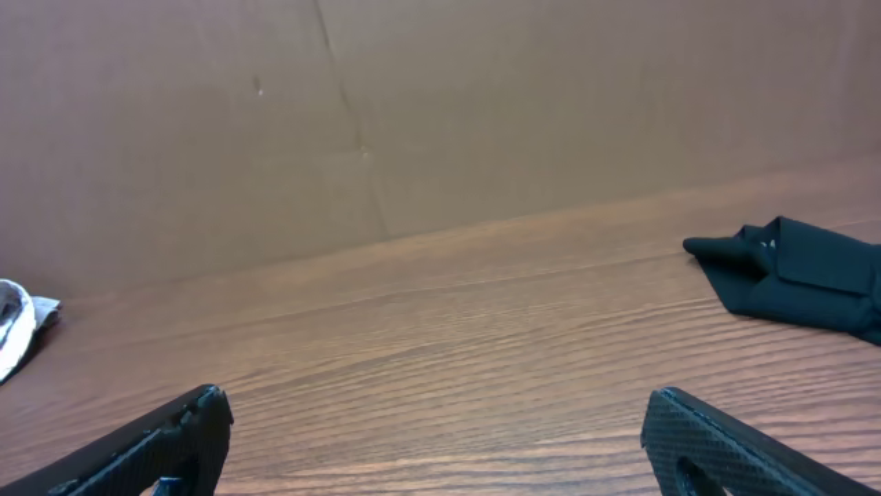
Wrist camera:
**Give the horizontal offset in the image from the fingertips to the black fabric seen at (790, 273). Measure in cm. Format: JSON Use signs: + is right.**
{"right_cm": 27.6}

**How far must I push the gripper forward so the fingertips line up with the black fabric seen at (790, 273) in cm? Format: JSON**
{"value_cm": 23.6}

